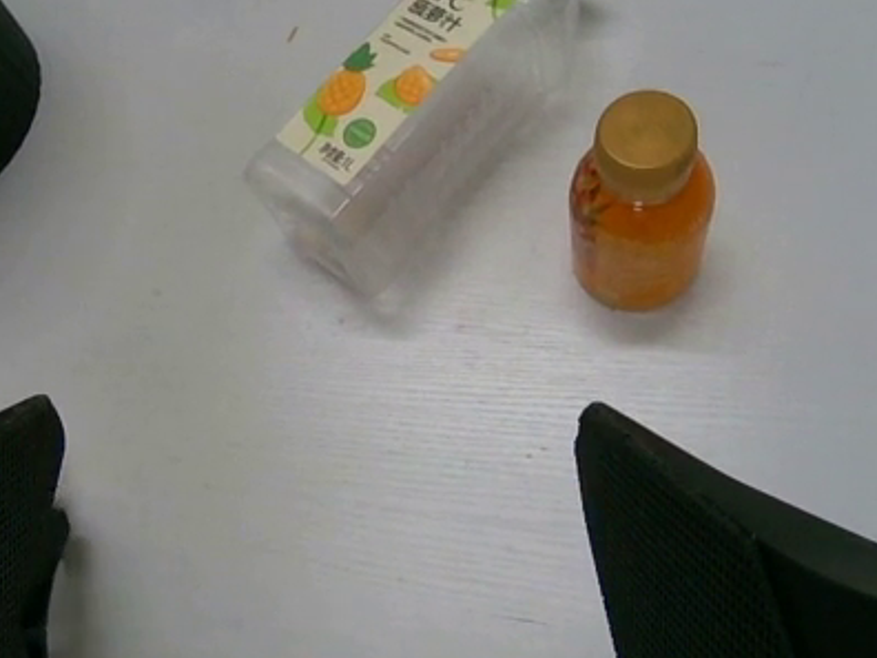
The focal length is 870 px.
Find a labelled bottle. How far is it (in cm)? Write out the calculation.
Position in the image: (468, 60)
Edges: (377, 29), (503, 144)
Size in pixels = √((503 − 377)² + (144 − 29)²) = 171 px
True size ≈ 9.0 cm
Depth = focal length × true size ÷ size in pixels = 870 × 9.0 ÷ 171 = 45.8 cm
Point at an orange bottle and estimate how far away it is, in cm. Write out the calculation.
Position in the image: (645, 189)
Edges: (570, 200), (714, 200)
Size in pixels = 714 − 570 = 144 px
True size ≈ 6.0 cm
Depth = focal length × true size ÷ size in pixels = 870 × 6.0 ÷ 144 = 36.2 cm
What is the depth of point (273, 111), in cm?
54.1
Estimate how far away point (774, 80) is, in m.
0.47
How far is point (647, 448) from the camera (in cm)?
11.9
